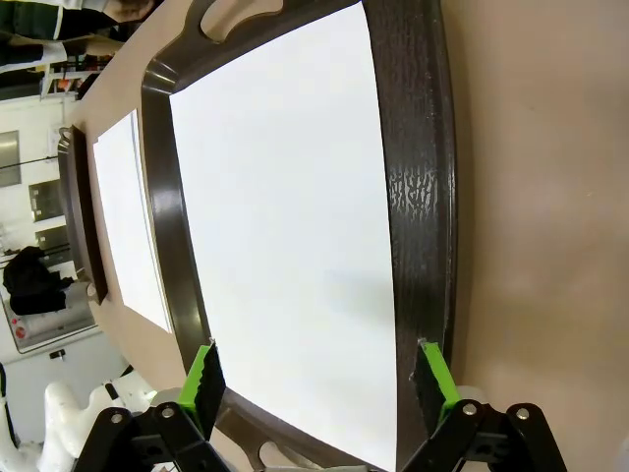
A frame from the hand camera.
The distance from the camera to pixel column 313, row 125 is 188 millimetres.
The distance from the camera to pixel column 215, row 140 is 256 millimetres.
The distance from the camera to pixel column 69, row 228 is 790 millimetres.
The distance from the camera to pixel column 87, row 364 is 3797 millimetres.
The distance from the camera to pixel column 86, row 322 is 3899 millimetres.
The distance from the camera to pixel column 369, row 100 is 160 millimetres.
